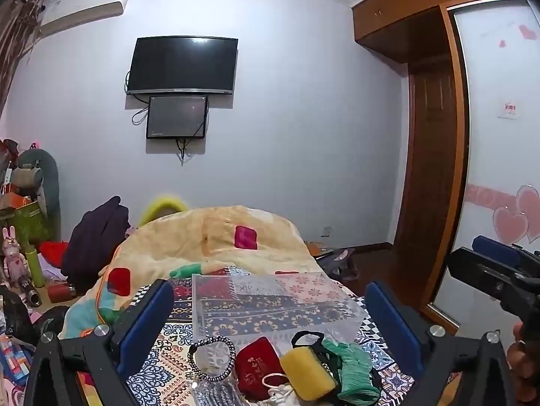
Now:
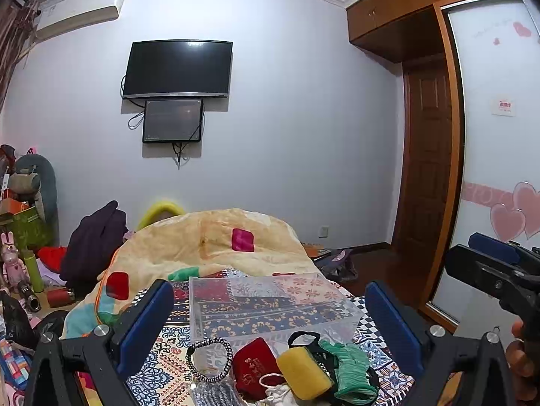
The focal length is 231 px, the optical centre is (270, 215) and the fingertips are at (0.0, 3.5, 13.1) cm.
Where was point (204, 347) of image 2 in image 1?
[206, 346]
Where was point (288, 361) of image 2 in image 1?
[291, 360]
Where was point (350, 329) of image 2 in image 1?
[353, 329]
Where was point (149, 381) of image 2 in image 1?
[149, 379]
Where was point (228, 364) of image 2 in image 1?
[231, 364]
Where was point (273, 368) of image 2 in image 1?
[276, 368]
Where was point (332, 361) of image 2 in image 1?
[335, 362]
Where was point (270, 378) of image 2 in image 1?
[273, 378]
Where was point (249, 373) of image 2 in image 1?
[252, 372]
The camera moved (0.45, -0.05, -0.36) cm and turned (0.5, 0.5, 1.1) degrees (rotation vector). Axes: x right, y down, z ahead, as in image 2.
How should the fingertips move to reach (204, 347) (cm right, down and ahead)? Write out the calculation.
Match in image 1: (206, 346)
Lens distortion: too large to triangulate
Estimated depth: about 23.8 cm
Right of the camera: about -8.0 cm
Down from the camera: about 15.9 cm
Offset = (right, down, depth) - fingertips = (-8.0, 15.9, 23.8) - (0.0, 3.5, 13.1) = (-8.0, 12.4, 10.7) cm
Between the fingers? no
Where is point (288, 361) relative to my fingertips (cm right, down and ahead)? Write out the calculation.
Match in image 1: (291, 360)
Lens distortion: too large to triangulate
Estimated depth: about 21.3 cm
Right of the camera: about 2.0 cm
Down from the camera: about 15.7 cm
Offset = (right, down, depth) - fingertips = (2.0, 15.7, 21.3) - (0.0, 3.5, 13.1) = (2.0, 12.2, 8.2) cm
Between the fingers? no
